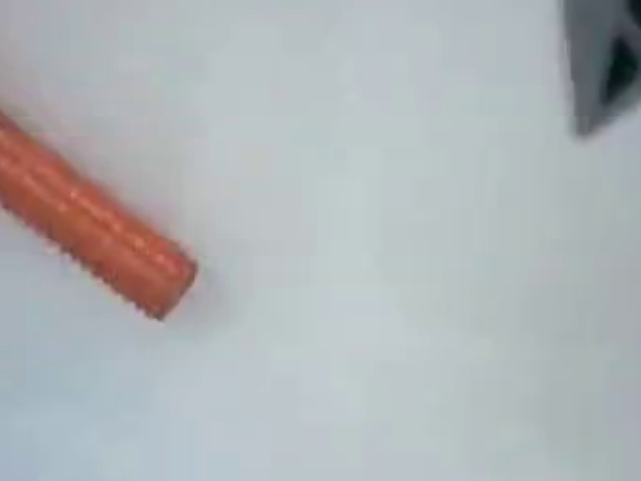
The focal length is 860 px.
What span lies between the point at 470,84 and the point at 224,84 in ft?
0.218

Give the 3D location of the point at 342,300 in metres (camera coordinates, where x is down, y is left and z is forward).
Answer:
(0.016, -0.006, 0.231)

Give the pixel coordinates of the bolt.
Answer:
[52,203]

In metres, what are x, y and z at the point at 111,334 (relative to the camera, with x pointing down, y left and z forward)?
(0.025, 0.054, 0.221)

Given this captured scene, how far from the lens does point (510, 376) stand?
22.9 cm

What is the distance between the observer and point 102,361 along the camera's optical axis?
220mm

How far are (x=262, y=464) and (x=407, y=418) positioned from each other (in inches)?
1.57

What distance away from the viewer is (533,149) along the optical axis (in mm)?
239

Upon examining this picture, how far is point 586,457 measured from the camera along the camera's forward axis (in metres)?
0.225

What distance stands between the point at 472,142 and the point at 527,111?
0.017 m

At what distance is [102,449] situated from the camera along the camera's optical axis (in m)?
0.216

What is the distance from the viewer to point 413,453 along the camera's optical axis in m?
0.224

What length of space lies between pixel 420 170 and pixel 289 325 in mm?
55

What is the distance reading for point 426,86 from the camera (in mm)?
238

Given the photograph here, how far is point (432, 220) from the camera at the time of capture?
0.772 ft
